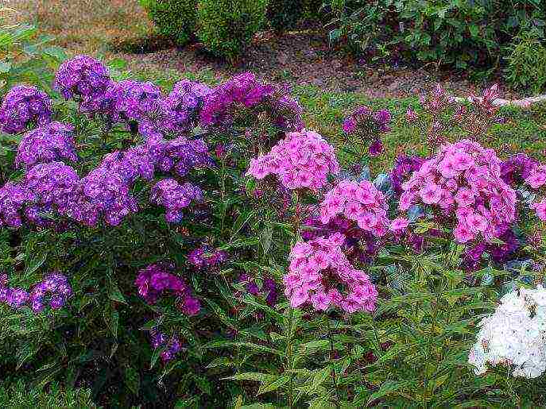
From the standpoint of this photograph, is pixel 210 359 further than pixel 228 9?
No

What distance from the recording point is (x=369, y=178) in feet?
12.3

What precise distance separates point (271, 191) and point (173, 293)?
55cm

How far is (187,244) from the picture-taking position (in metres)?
2.82

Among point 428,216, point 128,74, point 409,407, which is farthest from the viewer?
point 128,74

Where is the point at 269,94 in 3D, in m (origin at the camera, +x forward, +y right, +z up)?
(2.85, -0.02, 0.46)

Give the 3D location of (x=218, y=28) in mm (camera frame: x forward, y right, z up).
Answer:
(7153, -578, 1857)

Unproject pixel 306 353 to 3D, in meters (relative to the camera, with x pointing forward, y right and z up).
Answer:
(2.36, 0.12, -0.52)

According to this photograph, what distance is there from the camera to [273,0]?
8.22 metres

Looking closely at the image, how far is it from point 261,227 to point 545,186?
1136mm

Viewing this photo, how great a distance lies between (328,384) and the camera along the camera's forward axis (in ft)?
7.79

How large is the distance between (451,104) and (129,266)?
84.0 inches

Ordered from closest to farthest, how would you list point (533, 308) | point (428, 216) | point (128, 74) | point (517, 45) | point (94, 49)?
point (533, 308) < point (428, 216) < point (128, 74) < point (517, 45) < point (94, 49)

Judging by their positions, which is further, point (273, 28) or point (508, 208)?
point (273, 28)

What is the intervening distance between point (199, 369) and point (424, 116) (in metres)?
3.53

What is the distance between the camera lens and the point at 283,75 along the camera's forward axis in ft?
24.0

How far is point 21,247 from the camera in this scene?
9.54ft

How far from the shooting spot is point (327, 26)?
8.45 metres

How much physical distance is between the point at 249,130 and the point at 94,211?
0.82 m

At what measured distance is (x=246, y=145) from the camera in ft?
9.80

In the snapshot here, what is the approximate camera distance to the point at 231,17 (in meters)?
7.11

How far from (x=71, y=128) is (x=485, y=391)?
75.7 inches
